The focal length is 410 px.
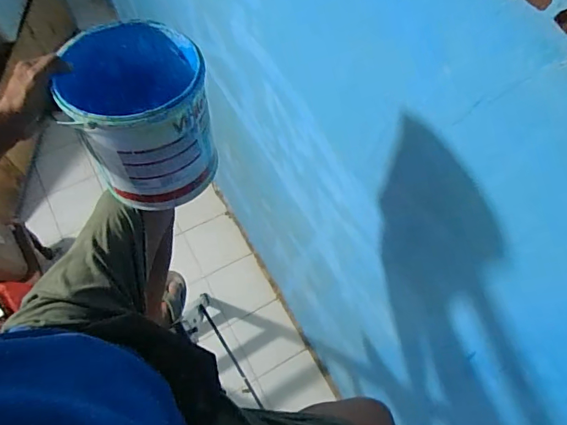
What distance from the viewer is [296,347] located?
89.70 inches

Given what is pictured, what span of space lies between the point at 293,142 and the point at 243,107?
0.538 metres

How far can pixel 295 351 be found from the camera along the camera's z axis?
2271 mm

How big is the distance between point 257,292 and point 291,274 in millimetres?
308

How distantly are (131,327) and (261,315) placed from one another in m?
1.861

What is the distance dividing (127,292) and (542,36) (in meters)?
0.603

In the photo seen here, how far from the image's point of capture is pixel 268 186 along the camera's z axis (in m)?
1.987

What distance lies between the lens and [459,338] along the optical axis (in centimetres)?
91.1

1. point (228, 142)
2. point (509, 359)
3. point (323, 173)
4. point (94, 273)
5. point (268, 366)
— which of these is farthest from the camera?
point (268, 366)

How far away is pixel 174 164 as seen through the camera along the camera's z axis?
55.2cm

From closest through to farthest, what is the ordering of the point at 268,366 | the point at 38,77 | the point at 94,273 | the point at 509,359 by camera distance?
the point at 38,77, the point at 94,273, the point at 509,359, the point at 268,366

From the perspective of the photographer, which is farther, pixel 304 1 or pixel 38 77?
pixel 304 1

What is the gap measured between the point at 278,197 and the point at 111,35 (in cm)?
147.2

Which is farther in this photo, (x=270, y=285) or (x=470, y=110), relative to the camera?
(x=270, y=285)

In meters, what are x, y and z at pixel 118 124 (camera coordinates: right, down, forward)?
(-0.187, -0.100, 0.467)

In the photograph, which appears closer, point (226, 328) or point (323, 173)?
point (323, 173)

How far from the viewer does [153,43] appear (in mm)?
578

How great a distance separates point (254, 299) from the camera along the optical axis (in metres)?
2.406

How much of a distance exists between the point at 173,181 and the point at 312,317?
1.722m

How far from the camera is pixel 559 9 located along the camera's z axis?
1.406ft

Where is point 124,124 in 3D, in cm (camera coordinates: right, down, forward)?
(-18.0, -9.9, 46.6)

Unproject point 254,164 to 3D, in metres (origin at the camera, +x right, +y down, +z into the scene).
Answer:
(-0.134, -0.224, 1.916)

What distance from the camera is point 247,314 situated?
2.367 metres
